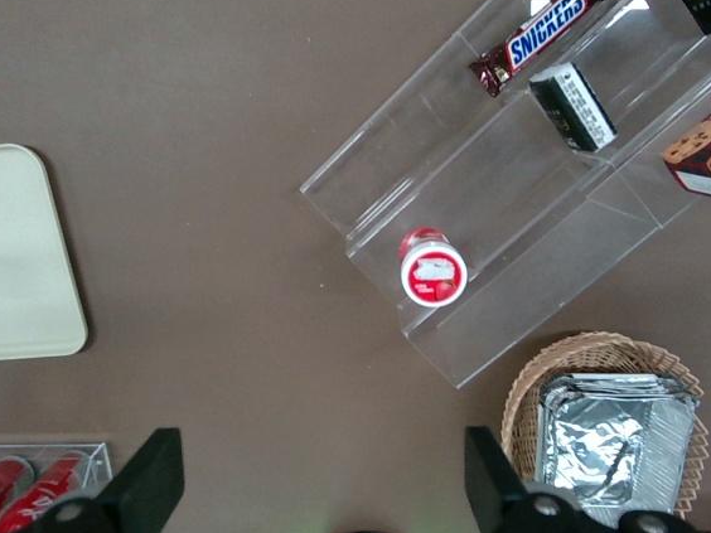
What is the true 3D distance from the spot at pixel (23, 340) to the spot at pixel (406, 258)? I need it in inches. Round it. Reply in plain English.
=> As the crow flies, the spot at pixel (23, 340) to the spot at pixel (406, 258) is 21 inches.
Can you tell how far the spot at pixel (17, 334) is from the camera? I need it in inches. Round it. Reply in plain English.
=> Seen from the camera, the spot at pixel (17, 334) lies at a depth of 25 inches.
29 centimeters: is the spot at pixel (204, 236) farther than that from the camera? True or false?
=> True.
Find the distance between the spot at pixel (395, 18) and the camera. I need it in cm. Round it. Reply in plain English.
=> The spot at pixel (395, 18) appears at a camera distance of 51 centimeters.
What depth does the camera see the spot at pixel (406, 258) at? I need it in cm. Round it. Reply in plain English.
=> The range from the camera to the spot at pixel (406, 258) is 41 centimeters.
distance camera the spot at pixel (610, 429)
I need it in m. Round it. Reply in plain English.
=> The spot at pixel (610, 429) has a depth from the camera of 0.57 meters.
